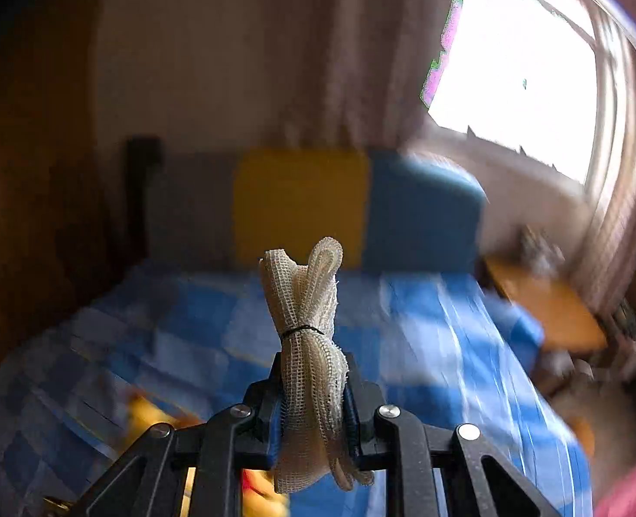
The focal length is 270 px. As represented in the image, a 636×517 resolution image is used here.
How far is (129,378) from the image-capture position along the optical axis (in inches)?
17.33

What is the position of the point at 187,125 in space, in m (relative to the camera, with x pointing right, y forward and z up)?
(-0.507, 0.876, 0.546)

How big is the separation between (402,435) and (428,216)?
754 millimetres

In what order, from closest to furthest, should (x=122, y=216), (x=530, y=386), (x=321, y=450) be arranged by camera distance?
(x=321, y=450) → (x=530, y=386) → (x=122, y=216)

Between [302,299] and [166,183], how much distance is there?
2.982 ft

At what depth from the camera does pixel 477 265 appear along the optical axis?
3.277 feet

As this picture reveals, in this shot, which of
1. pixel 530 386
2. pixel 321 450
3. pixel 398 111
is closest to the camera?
pixel 321 450

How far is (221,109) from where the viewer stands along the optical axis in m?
0.846

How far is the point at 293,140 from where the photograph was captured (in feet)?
2.855

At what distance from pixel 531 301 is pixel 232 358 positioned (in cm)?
101.7

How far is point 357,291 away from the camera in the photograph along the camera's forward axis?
714 millimetres

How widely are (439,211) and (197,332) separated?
0.728 m

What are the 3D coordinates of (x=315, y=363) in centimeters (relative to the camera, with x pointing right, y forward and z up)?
(-0.1, 8.7, -3.6)

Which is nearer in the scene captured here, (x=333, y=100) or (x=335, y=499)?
(x=335, y=499)

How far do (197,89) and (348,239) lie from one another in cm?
82.0

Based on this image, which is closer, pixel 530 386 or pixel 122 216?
pixel 530 386

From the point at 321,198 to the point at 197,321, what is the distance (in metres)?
0.465

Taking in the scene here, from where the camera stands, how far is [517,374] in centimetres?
51.5

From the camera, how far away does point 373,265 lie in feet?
2.533

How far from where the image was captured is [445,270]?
30.30 inches

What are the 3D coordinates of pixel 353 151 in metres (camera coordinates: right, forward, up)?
(0.117, 0.817, 0.352)

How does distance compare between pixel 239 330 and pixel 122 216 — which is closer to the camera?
pixel 239 330

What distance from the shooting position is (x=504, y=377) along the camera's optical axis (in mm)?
500
